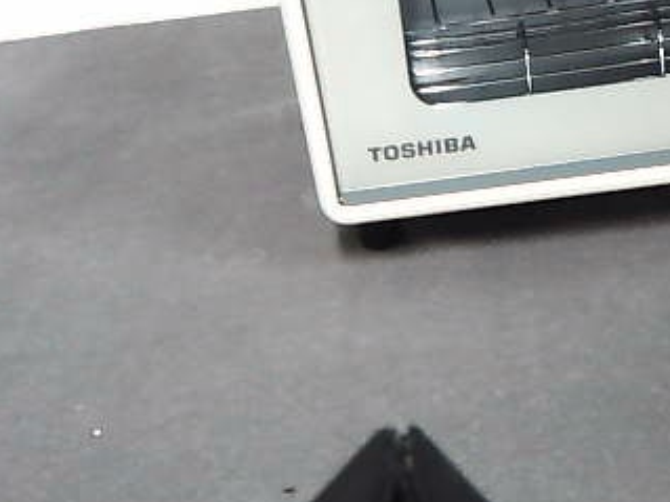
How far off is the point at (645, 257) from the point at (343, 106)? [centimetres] 13.1 cm
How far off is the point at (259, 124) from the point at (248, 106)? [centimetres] 3.2 cm
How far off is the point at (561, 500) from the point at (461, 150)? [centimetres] 14.4 cm
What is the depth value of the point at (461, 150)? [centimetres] 36.0 cm
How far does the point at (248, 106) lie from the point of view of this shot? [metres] 0.559 m
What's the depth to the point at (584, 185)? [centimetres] 36.3 cm
